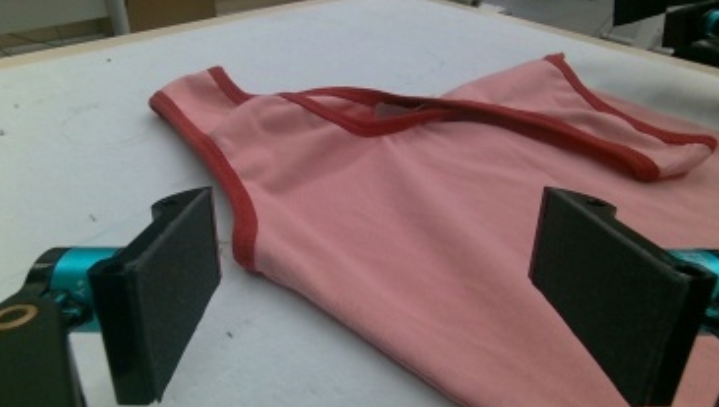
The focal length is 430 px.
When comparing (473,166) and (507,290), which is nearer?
(507,290)

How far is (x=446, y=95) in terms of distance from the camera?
305 mm

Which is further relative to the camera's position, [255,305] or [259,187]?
[259,187]

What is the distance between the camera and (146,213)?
0.184 meters

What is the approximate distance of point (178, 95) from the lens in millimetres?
252

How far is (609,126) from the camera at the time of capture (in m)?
0.276

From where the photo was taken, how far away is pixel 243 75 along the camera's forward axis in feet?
1.051

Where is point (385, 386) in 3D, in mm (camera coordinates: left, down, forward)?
(-8, 58, 135)

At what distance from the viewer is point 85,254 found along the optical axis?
7.6 centimetres

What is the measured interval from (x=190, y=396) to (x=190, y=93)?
7.50 inches

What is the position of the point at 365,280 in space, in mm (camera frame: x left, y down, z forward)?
(-2, 30, 169)

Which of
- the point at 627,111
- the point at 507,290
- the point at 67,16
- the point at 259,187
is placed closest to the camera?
the point at 507,290

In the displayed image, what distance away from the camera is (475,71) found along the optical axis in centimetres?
38.7

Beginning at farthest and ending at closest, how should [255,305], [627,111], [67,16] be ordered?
[67,16] → [627,111] → [255,305]

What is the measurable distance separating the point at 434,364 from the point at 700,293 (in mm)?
90

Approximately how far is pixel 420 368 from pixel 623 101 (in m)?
0.308

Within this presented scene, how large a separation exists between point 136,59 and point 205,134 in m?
0.156

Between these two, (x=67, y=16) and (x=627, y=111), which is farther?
(x=67, y=16)

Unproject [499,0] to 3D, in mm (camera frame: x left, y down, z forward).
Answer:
(-901, -1315, 2823)

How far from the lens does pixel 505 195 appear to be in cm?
22.9

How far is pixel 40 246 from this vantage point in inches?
6.36

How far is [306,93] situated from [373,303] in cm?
15.0

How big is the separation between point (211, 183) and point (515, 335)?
150 mm
